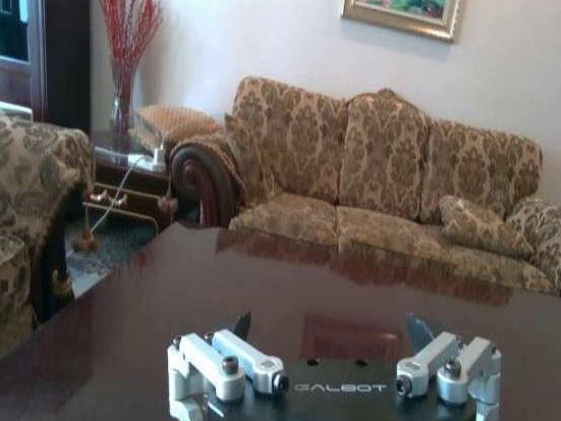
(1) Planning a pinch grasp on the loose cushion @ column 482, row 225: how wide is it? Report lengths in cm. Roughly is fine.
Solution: 22 centimeters.
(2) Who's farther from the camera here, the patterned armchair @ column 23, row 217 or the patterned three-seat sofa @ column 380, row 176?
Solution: The patterned three-seat sofa.
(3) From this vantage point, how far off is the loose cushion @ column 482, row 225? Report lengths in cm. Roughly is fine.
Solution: 178 centimeters.
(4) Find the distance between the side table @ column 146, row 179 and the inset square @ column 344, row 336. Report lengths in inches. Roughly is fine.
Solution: 54 inches.
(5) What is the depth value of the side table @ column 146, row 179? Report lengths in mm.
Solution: 1702 millimeters.
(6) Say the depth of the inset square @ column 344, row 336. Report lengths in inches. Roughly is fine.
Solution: 30 inches.
